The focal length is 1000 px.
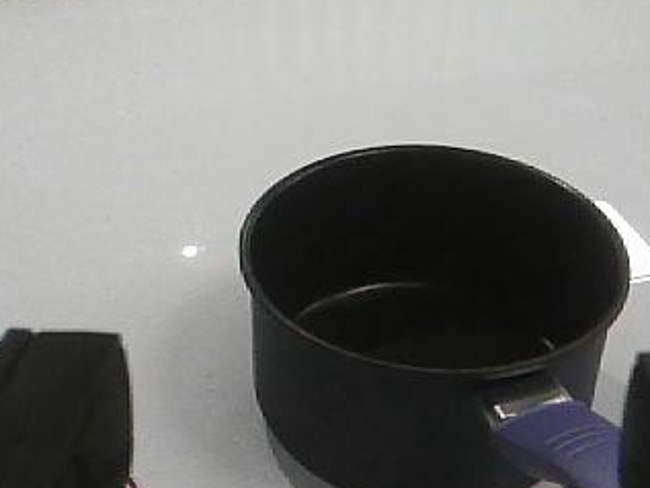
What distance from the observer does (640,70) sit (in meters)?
0.79

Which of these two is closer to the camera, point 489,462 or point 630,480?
point 630,480

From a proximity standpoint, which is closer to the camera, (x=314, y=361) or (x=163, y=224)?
(x=314, y=361)

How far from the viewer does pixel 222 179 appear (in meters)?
0.65

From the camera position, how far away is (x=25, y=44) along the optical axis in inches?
31.76

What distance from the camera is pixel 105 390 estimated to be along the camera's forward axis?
10.0 centimetres

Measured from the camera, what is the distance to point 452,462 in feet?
1.33

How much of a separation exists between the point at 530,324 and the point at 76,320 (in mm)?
234

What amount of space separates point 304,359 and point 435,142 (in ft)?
1.06

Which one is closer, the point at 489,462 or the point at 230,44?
the point at 489,462

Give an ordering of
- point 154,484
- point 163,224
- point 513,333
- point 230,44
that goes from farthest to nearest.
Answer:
point 230,44
point 163,224
point 513,333
point 154,484

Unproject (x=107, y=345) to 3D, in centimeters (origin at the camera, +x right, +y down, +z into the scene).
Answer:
(-2.2, 1.0, 10.3)

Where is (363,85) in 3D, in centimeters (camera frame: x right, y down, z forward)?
(3.0, -12.1, 76.1)

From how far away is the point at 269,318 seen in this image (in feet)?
1.35

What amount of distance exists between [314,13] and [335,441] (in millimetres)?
535

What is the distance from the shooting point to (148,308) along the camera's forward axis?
0.54 meters

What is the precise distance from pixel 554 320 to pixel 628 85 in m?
0.34

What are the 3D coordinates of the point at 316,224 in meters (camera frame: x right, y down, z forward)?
(-0.004, -0.010, 0.510)

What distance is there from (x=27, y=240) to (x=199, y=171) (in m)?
0.12

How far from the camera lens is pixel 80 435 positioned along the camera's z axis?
0.302 feet

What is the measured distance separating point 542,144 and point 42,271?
0.34m

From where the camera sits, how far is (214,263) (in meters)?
0.57

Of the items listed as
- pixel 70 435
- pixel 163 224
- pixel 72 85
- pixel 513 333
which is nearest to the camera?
pixel 70 435
